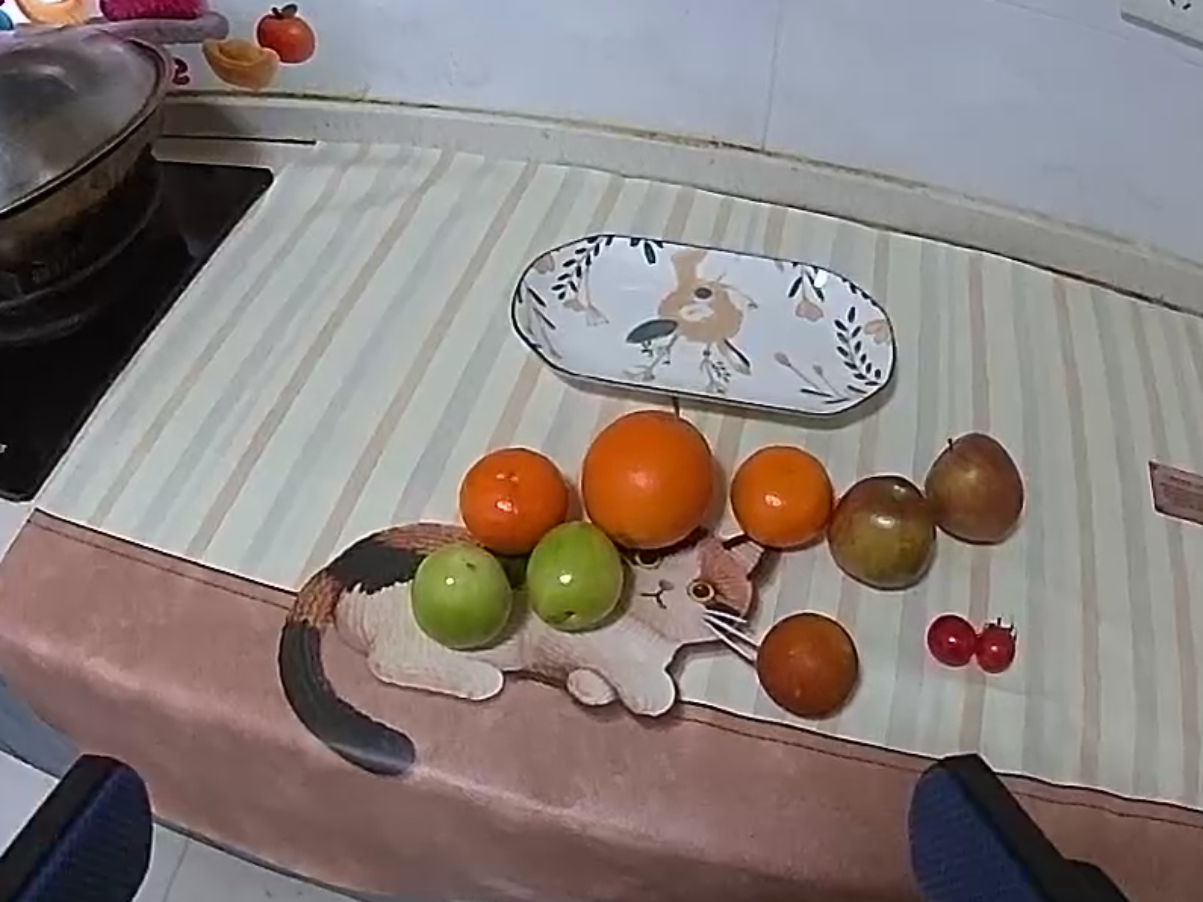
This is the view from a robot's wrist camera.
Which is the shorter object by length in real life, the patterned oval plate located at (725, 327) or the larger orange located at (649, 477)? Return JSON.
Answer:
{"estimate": "larger orange"}
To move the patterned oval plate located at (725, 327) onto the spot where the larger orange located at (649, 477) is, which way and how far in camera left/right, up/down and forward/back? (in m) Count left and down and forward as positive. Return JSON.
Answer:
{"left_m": 0.078, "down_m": 0.114, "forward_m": -0.148}
